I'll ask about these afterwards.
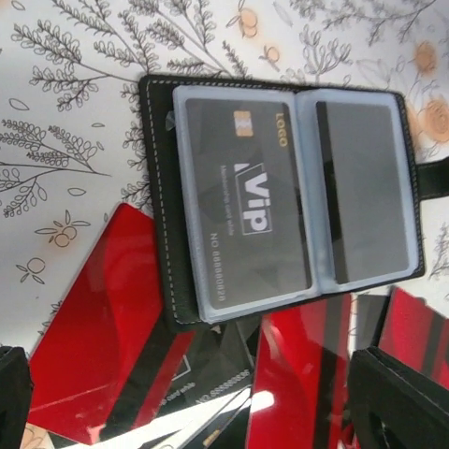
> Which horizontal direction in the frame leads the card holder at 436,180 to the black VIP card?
left
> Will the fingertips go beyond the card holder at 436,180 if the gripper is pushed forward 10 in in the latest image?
Yep
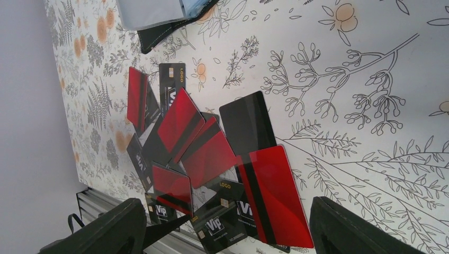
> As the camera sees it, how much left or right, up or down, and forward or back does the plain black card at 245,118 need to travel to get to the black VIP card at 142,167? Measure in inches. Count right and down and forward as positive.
[-5.9, 2.8, 6.2]
